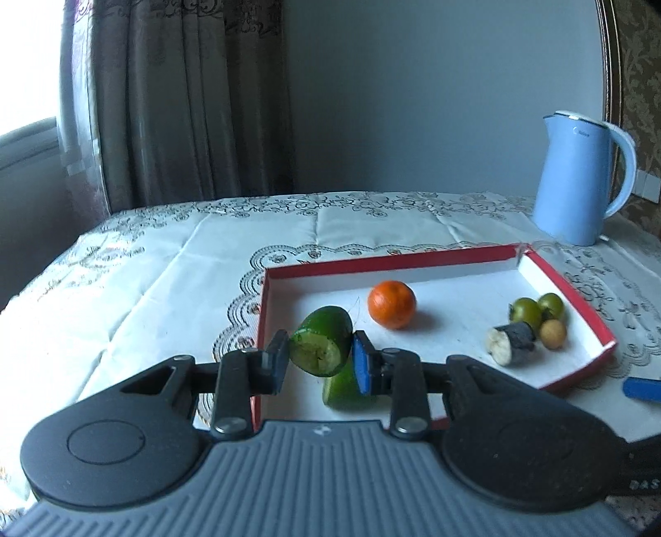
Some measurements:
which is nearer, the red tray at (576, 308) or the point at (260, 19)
the red tray at (576, 308)
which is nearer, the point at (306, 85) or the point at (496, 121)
the point at (496, 121)
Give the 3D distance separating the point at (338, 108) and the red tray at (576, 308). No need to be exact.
~112 centimetres
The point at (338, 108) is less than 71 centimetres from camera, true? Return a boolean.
false
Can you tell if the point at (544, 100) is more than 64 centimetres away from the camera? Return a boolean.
true
